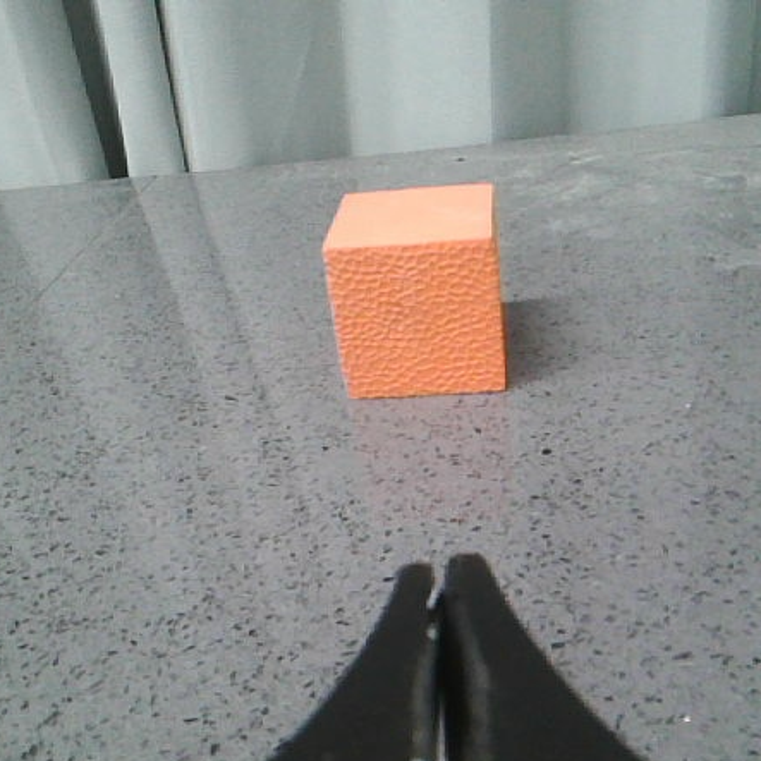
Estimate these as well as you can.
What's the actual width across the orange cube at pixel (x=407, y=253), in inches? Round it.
Close to 2 in.

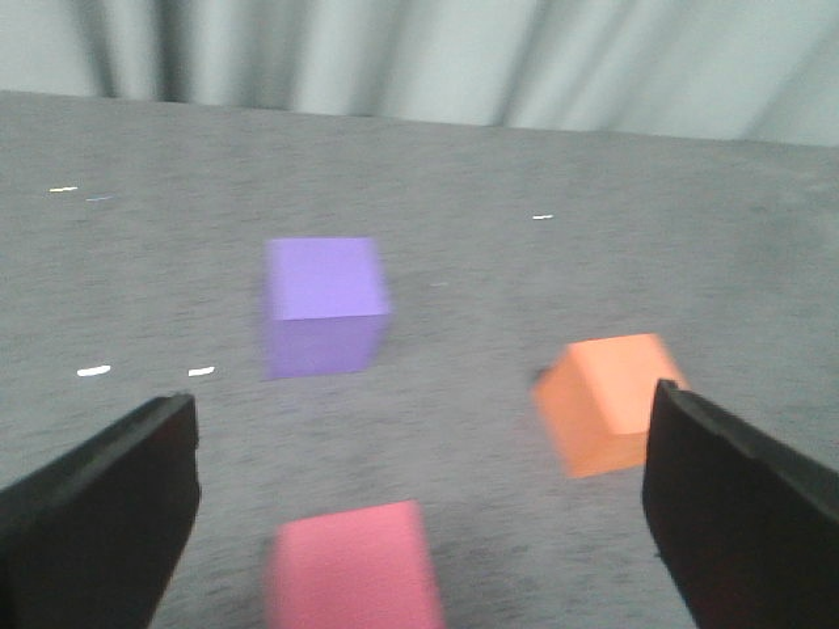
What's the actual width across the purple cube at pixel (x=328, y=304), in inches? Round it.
Close to 3 in.

